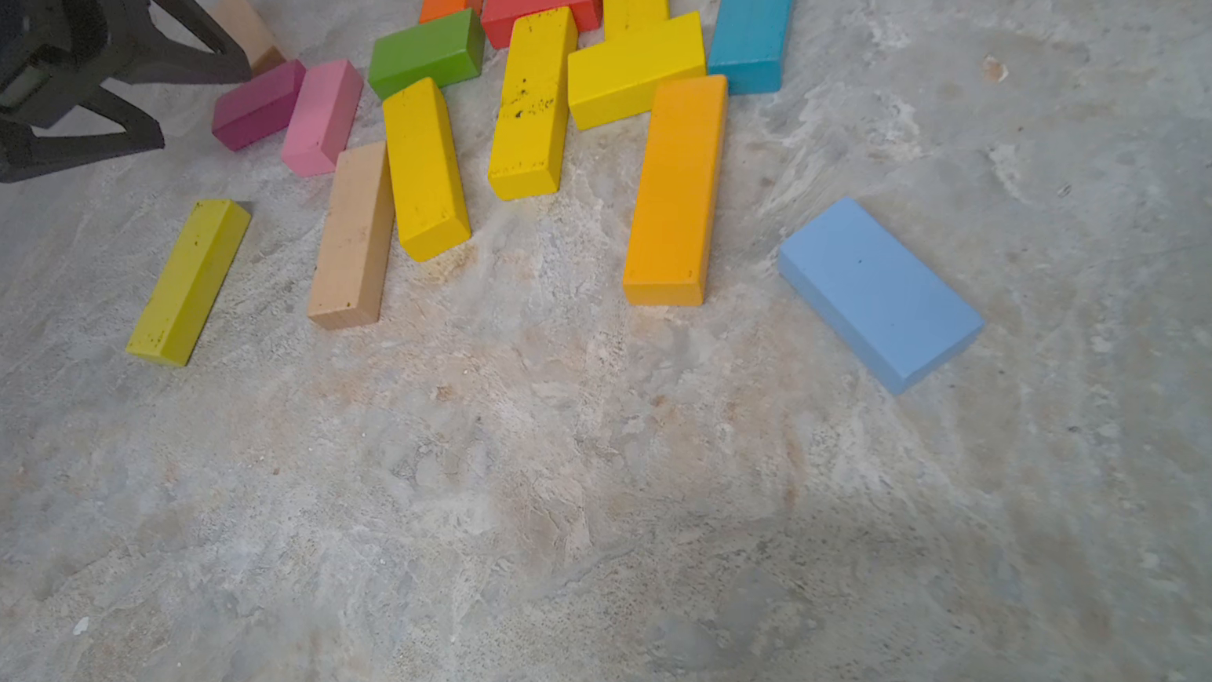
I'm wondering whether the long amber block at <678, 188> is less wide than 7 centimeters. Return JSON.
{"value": true}
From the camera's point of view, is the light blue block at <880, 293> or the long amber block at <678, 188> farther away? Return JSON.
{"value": "long amber block"}
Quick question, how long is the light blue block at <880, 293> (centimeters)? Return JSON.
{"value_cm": 6}
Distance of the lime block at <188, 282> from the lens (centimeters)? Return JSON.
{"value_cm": 28}
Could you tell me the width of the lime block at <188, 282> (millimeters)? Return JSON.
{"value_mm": 33}
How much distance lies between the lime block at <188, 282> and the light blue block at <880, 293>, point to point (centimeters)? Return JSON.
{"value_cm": 33}
